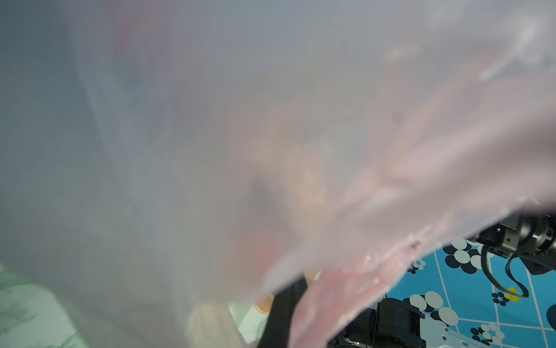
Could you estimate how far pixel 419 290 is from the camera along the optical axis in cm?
63.5

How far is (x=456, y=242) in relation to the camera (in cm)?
56.6

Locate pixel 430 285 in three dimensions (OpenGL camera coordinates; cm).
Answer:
(47.4, -32.4, -61.5)

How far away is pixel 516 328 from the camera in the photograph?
0.50 metres

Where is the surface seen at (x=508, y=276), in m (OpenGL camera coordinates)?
(0.601, -0.253, -0.502)

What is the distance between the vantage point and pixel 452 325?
0.59 metres

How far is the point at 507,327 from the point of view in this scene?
51.1cm

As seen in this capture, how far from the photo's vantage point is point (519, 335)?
0.50 meters

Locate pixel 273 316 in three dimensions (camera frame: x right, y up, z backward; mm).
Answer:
(-1, -37, -58)

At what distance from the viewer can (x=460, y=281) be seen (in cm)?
56.6

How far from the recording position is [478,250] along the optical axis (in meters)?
0.54

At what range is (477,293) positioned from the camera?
545mm
